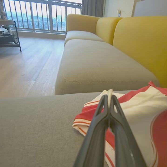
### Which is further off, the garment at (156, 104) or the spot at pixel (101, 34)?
the spot at pixel (101, 34)

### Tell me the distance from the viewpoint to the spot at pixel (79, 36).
166.7 cm

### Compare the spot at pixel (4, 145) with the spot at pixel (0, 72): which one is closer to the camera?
the spot at pixel (4, 145)

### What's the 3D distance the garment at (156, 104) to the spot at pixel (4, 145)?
25.7 cm

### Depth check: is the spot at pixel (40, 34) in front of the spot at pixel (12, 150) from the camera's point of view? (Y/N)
N

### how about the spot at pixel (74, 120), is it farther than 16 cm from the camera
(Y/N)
Y

